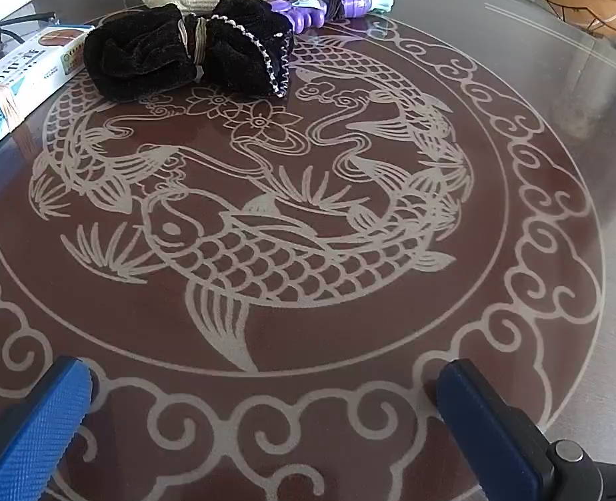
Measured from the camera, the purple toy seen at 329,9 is 23.4 centimeters away.
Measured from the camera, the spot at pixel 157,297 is 12.5 centimeters away.
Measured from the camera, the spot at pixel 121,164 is 15.8 centimeters away.
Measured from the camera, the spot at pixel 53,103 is 18.2 centimeters away.
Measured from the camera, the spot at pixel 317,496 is 9.6 centimeters away.
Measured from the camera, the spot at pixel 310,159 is 16.7 centimeters away.
